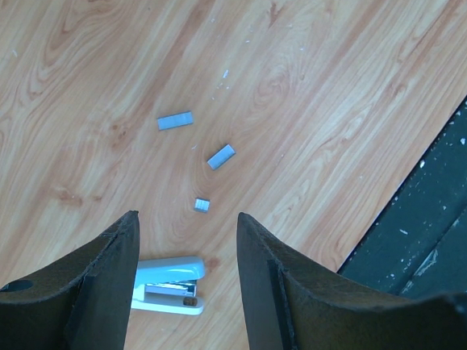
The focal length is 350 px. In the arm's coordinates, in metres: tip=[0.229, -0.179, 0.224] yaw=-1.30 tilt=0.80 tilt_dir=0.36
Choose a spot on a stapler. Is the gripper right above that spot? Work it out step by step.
Stapler: at (168, 276)
Going straight down, the gripper lands at: (207, 176)
Error right in the image: about -0.037 m
Error up in the image: about -0.099 m
Image right, in the arm's axes = (cos(yaw), sin(yaw)) = (cos(-1.30), sin(-1.30)) = (0.267, -0.964)
Image up, in the arm's axes = (-sin(yaw), cos(yaw)) = (0.964, 0.267)
Move = error right * image right + error up * image up = -0.037 * (0.267, -0.964) + (-0.099) * (0.964, 0.267) = (-0.105, 0.009) m
New position = tip + move = (0.229, -0.179) + (-0.105, 0.009) = (0.124, -0.170) m
Distance to move = sqrt((-0.105)^2 + 0.009^2) = 0.105 m
Lined up (within 0.02 m)? 0.105 >= 0.02, so no
